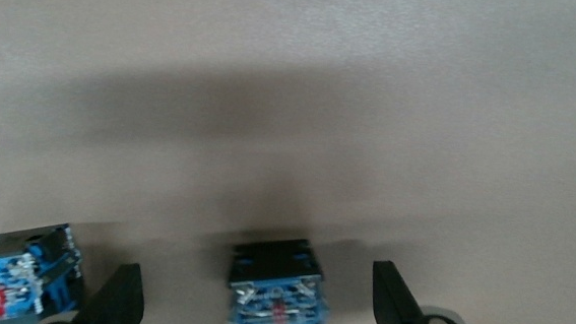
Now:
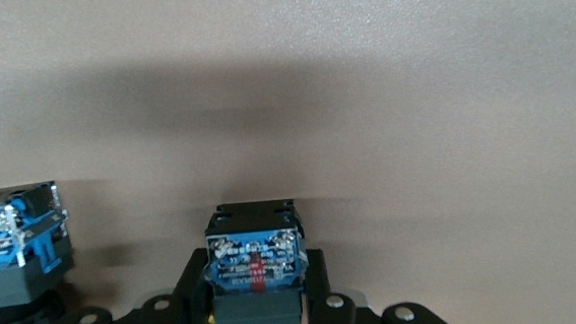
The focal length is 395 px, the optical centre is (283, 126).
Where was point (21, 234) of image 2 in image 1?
[39, 281]
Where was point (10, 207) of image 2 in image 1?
[28, 255]
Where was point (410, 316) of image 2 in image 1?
on the gripper
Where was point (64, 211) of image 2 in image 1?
[78, 253]
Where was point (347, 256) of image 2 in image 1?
[356, 293]
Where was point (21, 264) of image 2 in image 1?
[39, 310]
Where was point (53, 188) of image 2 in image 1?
[67, 230]
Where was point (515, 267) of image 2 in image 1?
[520, 302]
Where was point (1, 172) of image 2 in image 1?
[17, 216]
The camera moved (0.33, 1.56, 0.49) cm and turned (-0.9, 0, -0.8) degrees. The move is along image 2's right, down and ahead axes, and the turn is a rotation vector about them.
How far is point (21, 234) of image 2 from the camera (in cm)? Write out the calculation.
In image 1: (39, 281)
Lens distortion: small
Corrected for the turn = (39, 281) rotated by (0.9, 0, 0.8) degrees = (38, 270)
Shift in y = 270 - 234 = 36 px
Pixels from centre = 270 - 126 = 144 px
Depth = (focal length · move down - pixels from centre · move ahead) / shift = (395 · 1.56 - 144 · 0.49) / 36 = (616.2 - 70.56) / 36 = 545.64 / 36 = 15.2 cm
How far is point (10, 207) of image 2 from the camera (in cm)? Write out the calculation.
In image 1: (28, 255)
Lens distortion: small
Corrected for the turn = (28, 255) rotated by (0.9, 0, 0.8) degrees = (28, 245)
Shift in y = 245 - 207 = 38 px
Pixels from centre = 245 - 126 = 119 px
Depth = (focal length · move down - pixels from centre · move ahead) / shift = (395 · 1.56 - 119 · 0.49) / 38 = (616.2 - 58.31) / 38 = 557.89 / 38 = 14.7 cm
